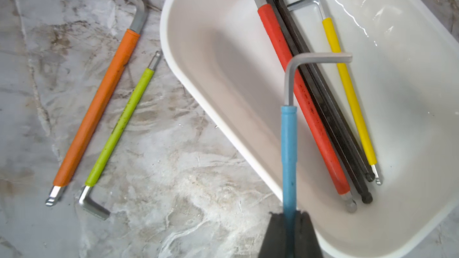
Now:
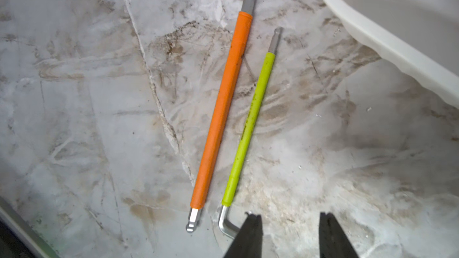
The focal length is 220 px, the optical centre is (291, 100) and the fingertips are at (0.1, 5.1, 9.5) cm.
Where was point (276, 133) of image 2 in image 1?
[145, 132]
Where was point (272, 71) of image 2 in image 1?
[149, 83]
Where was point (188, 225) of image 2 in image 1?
[48, 200]
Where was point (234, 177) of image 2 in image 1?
[101, 163]
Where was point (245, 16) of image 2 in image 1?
[132, 33]
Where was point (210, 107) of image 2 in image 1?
[88, 101]
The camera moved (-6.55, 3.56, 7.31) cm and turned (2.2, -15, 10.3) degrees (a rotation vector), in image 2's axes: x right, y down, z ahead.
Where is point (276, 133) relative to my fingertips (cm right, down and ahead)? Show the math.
Match in image 1: (145, 132)
Lens distortion: small
Without the rotation = (145, 132) rotated by (-2.2, 15, -10.3) degrees = (224, 154)
Shift in x = 224 - 276 = -52 px
Pixels from centre = 224 - 291 = -67 px
Depth = (focal length · move right - pixels from centre · move ahead) / shift = (220 · (-6.55) - (-67) · 7.31) / (-52) = (-1441 - (-489.77)) / (-52) = -951.23 / (-52) = 18.3 cm
Right of the camera ≈ -1.2 cm
Down from the camera ≈ 2.6 cm
From the fingertips = (right, down, depth) - fingertips = (-1.2, 2.6, 18.3) - (0.1, 5.1, 9.5) = (-1.3, -2.5, 8.8) cm
Between the fingers? no
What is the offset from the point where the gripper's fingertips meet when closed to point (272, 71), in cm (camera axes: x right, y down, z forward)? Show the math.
Match in image 1: (149, 83)
Lens distortion: small
Without the rotation = (149, 83) rotated by (-2.2, 15, -10.3) degrees = (220, 111)
Shift in x = 220 - 272 = -52 px
Pixels from centre = 220 - 291 = -71 px
Depth = (focal length · move right - pixels from centre · move ahead) / shift = (220 · (-6.55) - (-71) · 7.31) / (-52) = (-1441 - (-519.01)) / (-52) = -921.99 / (-52) = 17.7 cm
Right of the camera ≈ -1.5 cm
Down from the camera ≈ -2.1 cm
From the fingertips = (right, down, depth) - fingertips = (-1.5, -2.1, 17.7) - (0.1, 5.1, 9.5) = (-1.6, -7.2, 8.2) cm
Between the fingers? no
